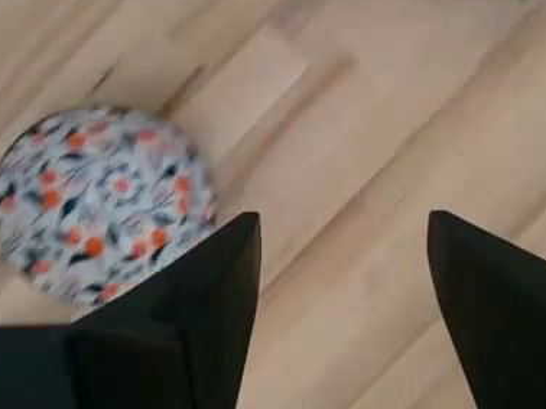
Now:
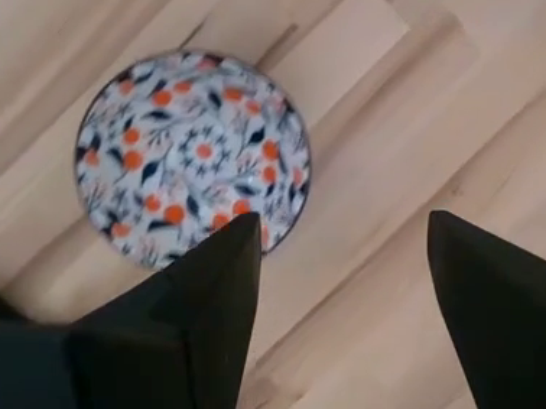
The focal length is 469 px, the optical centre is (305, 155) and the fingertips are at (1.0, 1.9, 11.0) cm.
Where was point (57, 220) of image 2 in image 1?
out of view
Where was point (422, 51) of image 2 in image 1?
[321, 86]
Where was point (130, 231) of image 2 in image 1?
[51, 268]
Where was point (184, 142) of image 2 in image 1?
[101, 179]
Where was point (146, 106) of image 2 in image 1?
[61, 149]
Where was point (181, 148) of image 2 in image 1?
[98, 184]
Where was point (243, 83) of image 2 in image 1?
[152, 126]
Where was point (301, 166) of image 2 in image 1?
[208, 201]
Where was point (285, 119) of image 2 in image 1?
[192, 158]
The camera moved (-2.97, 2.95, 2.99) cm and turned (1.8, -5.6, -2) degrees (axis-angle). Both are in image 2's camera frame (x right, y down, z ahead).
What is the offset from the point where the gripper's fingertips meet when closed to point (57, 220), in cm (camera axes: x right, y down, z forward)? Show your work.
Match in image 1: out of view, so can't triangulate
Estimated depth ≈ 30.4 cm
Right of the camera ≈ -16.3 cm
Down from the camera ≈ 4.3 cm
Offset = (right, down, depth) - fingertips = (-16.3, 4.3, 30.4) - (1.0, 1.9, 11.0) = (-17.3, 2.4, 19.4) cm
Between the fingers? no
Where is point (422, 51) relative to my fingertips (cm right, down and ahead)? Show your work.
Match in image 1: (321, 86)
Lens distortion: small
With the camera's turn undone = (321, 86) rotated by (-1.8, 5.6, 2) degrees = (369, 102)
Parallax in x = 369 - 422 = -53 px
Pixels from centre = 369 - 305 = 64 px
Depth = (focal length * move right - pixels from centre * move ahead) / parallax = (469 * (-2.97) - 64 * 2.99) / (-53) = (-1392.93 - 191.36) / (-53) = -1584.29 / (-53) = 29.9 cm
Right of the camera = (x - centre x) * depth / focal length = (422 - 305) * 29.9 / 469 = 7.5 cm
Down from the camera = (y - centre y) * depth / focal length = (51 - 155) * 29.9 / 469 = -6.6 cm
Offset = (right, down, depth) - fingertips = (7.5, -6.6, 29.9) - (1.0, 1.9, 11.0) = (6.5, -8.5, 18.9) cm
Between the fingers? no
